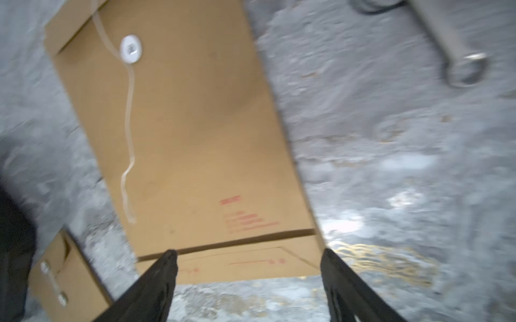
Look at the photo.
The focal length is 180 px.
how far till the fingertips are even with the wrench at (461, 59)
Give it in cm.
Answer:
Estimated 6.6 cm.
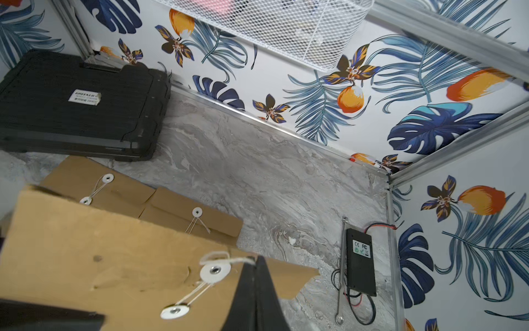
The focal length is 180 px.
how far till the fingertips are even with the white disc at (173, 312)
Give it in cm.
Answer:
Estimated 3.6 cm.
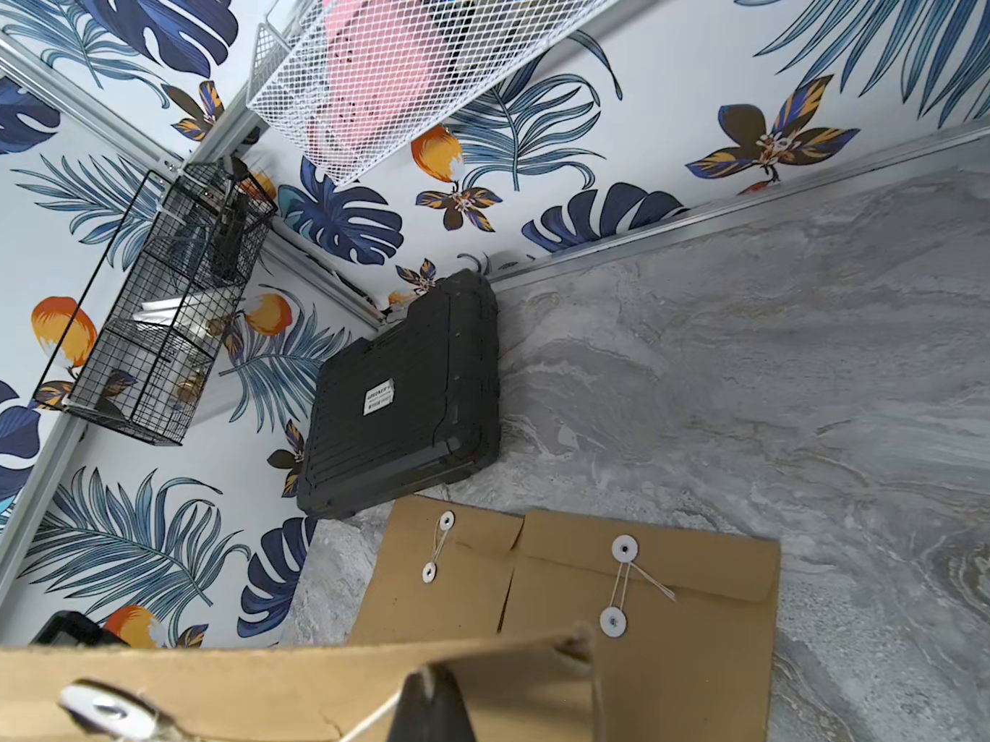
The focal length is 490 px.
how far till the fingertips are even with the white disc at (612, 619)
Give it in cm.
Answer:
Estimated 26.5 cm.
